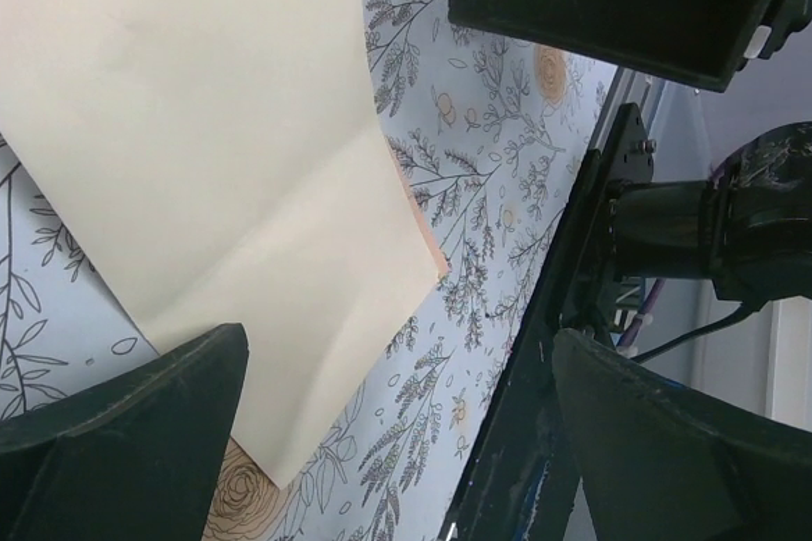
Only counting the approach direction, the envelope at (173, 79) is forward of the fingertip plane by 0.04 metres.
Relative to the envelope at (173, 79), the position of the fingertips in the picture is lower.
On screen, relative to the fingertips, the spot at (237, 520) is lower.
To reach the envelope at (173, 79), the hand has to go left.
